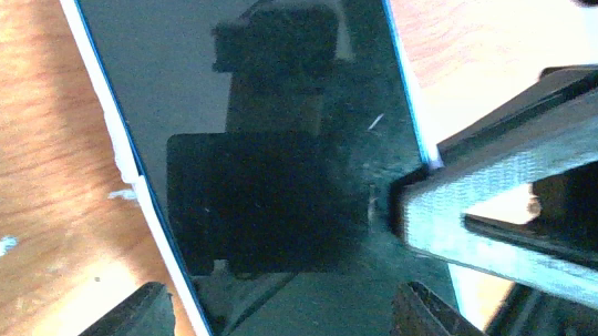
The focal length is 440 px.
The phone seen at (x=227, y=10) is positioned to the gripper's left.
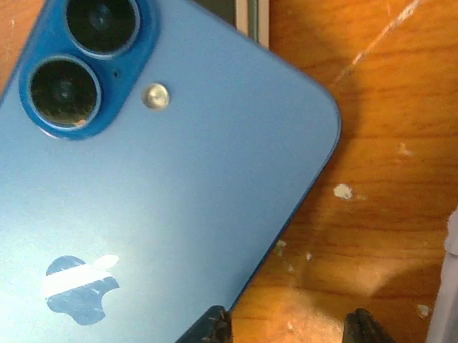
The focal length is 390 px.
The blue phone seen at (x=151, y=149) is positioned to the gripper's left.
